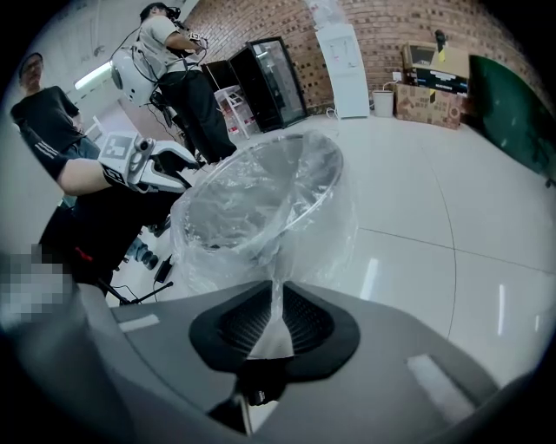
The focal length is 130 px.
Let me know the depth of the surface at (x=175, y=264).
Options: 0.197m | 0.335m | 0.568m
0.568m
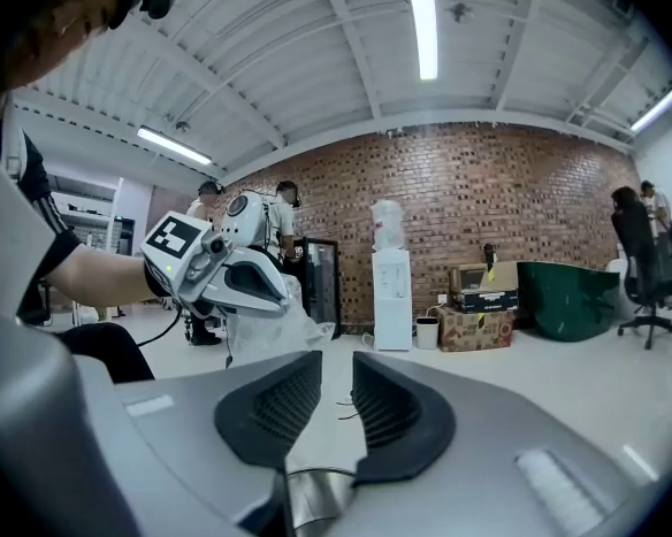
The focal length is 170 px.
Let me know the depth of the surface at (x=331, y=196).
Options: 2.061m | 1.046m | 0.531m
2.061m
